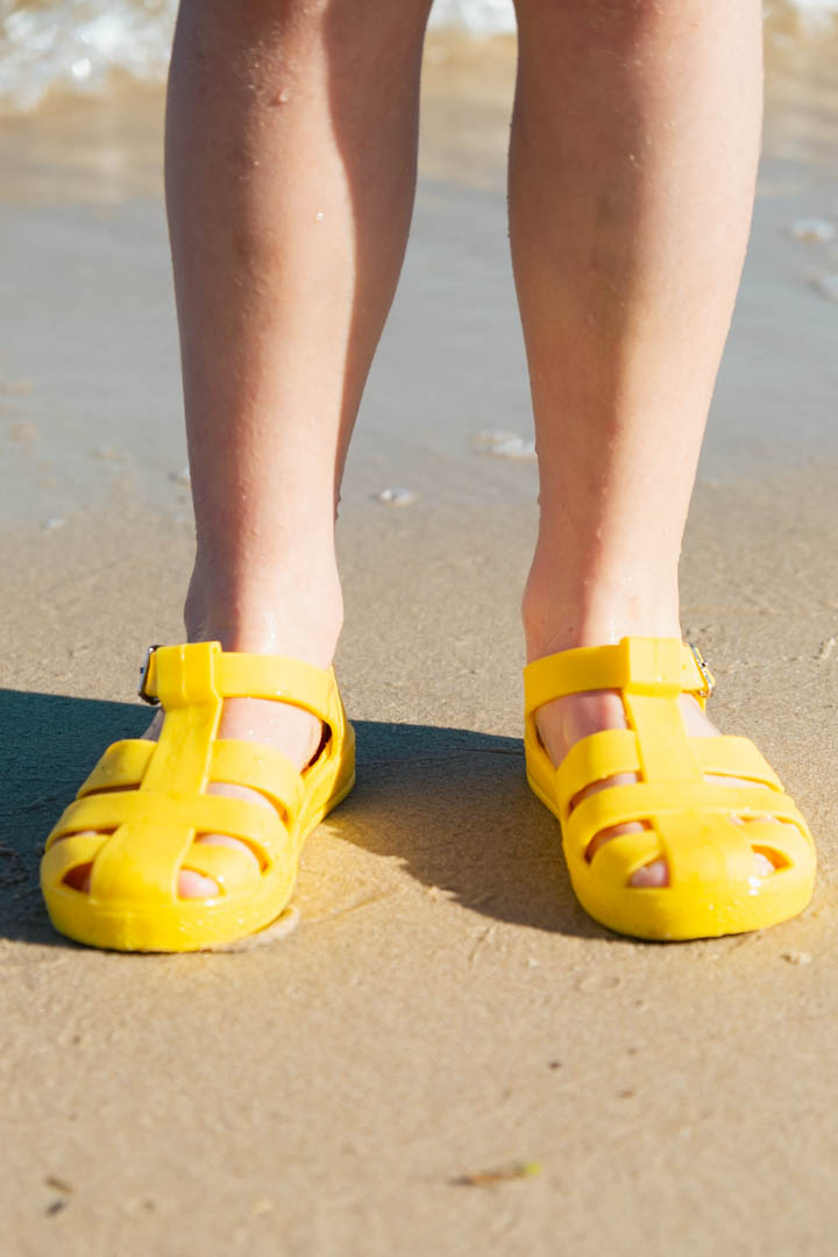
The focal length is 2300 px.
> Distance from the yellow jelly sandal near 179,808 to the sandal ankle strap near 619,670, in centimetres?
roughly 14.2 cm
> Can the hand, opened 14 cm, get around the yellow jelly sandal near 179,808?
yes
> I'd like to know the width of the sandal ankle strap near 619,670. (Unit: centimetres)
Maybe 1.3 cm.
